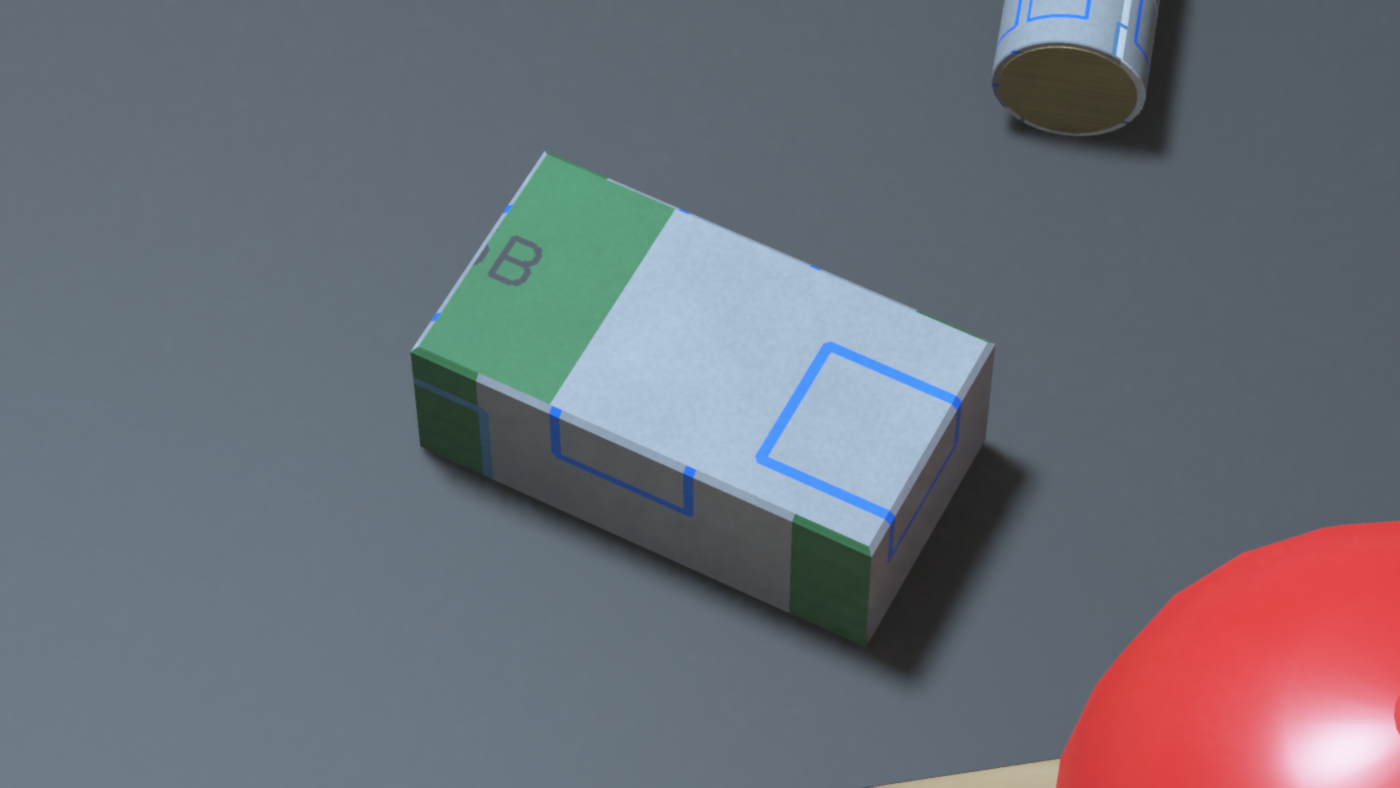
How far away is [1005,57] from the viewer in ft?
1.902

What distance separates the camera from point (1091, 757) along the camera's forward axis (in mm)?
480

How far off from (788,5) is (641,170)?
0.035 meters

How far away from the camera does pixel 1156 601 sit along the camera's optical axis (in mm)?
552

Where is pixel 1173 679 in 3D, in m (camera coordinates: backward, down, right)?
(-0.474, 0.031, 0.052)

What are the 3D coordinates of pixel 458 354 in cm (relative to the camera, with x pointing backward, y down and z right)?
(-54.4, -0.5, -3.0)

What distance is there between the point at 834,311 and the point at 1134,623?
0.182 ft

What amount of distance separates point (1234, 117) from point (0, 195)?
0.556ft

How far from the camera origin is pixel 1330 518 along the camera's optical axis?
1.834ft

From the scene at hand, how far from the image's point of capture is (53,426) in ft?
1.860

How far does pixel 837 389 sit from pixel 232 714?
87mm

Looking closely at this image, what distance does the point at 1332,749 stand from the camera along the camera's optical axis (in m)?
0.458

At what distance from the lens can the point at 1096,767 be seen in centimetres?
47.8

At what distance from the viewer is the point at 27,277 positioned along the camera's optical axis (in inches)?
22.82

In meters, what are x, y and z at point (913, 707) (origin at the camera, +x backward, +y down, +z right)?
(-0.544, 0.040, 0.027)

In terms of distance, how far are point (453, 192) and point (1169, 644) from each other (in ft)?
0.489

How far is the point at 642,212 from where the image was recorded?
21.88 inches

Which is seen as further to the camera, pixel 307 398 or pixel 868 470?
pixel 307 398

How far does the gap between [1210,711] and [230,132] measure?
18.8 cm
